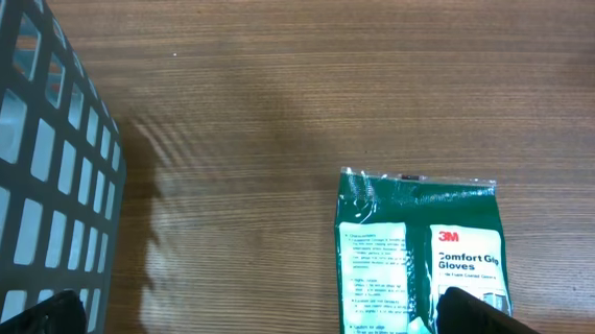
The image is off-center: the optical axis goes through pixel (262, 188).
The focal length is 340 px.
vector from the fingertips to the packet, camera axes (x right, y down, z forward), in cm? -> 12.6, 0.7, 17.2
